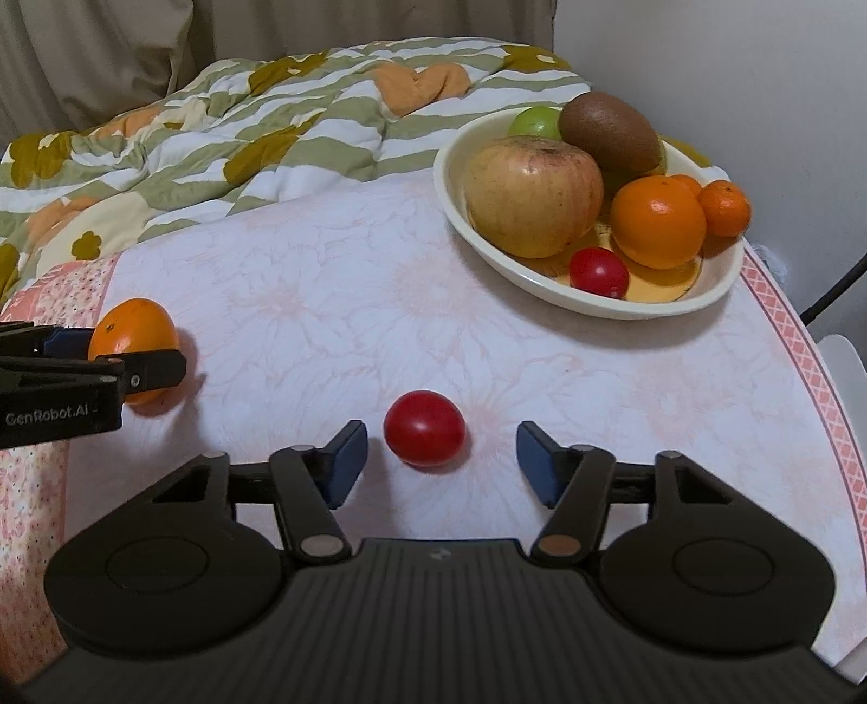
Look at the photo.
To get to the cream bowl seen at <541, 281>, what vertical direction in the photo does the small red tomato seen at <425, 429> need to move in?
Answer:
up
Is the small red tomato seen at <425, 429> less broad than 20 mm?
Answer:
no
